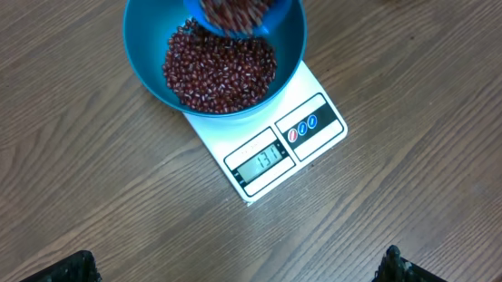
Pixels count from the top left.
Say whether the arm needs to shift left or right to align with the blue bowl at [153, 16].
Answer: left
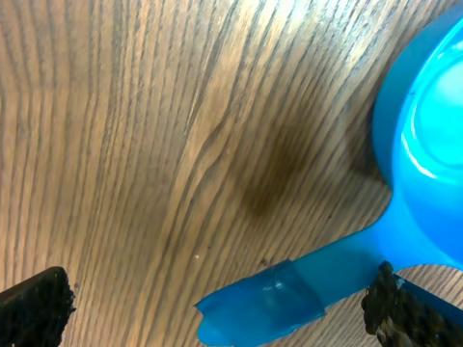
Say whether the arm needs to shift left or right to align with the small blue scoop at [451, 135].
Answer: right
